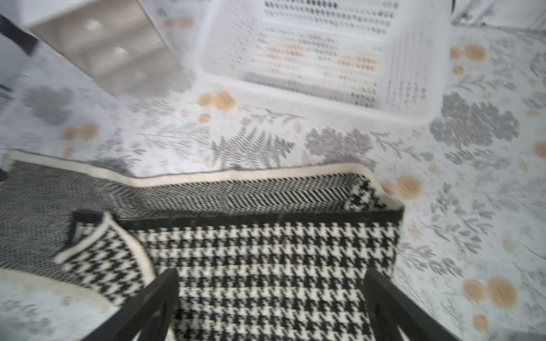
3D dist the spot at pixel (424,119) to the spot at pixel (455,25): 34.4 cm
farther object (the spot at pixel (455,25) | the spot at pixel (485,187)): the spot at pixel (455,25)
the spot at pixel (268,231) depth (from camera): 30.8 cm
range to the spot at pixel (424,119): 24.4 cm
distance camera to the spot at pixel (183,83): 40.1 cm
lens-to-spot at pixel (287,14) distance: 40.7 cm
